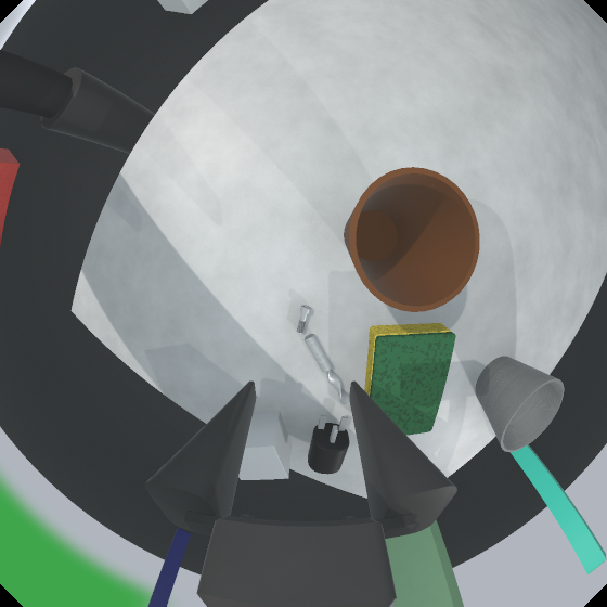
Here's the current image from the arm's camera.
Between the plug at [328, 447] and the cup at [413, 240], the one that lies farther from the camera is the plug.
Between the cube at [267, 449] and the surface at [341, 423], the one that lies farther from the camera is the surface at [341, 423].
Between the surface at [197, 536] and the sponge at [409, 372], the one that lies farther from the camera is the surface at [197, 536].
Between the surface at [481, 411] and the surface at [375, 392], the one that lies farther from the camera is the surface at [481, 411].
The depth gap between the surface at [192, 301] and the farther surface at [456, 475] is 0.905m.
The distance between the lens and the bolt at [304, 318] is 0.217m.
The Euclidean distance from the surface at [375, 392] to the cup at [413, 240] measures 0.132m.
